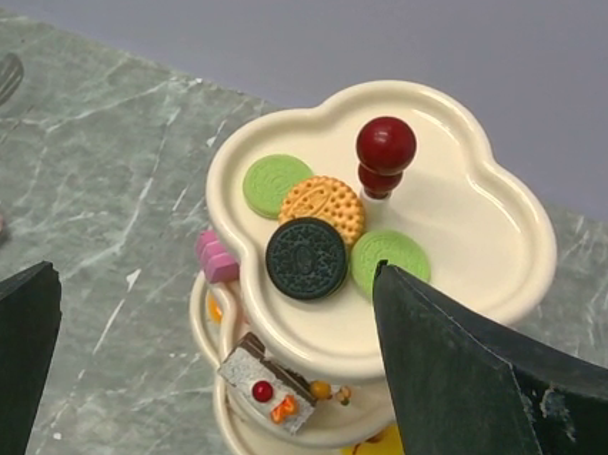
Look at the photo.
gripper has to go left to reach the orange biscuit at column 326, row 198? Return a boolean. false
In this picture, the green biscuit at column 271, row 177 is left of the gripper or right? right
The orange biscuit at column 326, row 198 — how far ahead of the fingertips along the approach axis? 12.7 cm
gripper pushed 38 cm where it points... still short of the green biscuit at column 271, row 177? Return a boolean. false
